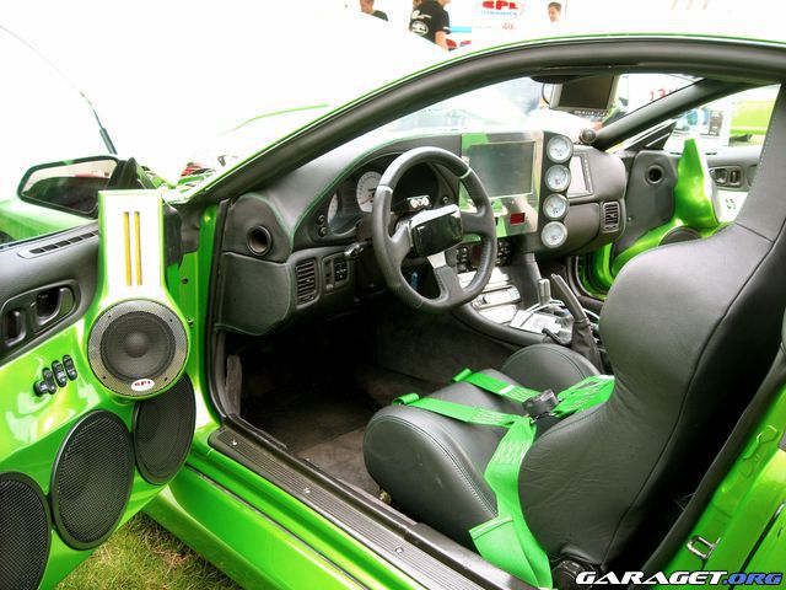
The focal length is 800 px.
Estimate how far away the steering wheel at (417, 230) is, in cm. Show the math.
Endpoints: (433, 146), (434, 312)
Physical span ≈ 35.1 cm
Span in the image = √((434 - 433)² + (312 - 146)²) = 166 px
Distance = focal length · physical span / span in the image = 800 · 35.1 / 166 = 169.2 cm
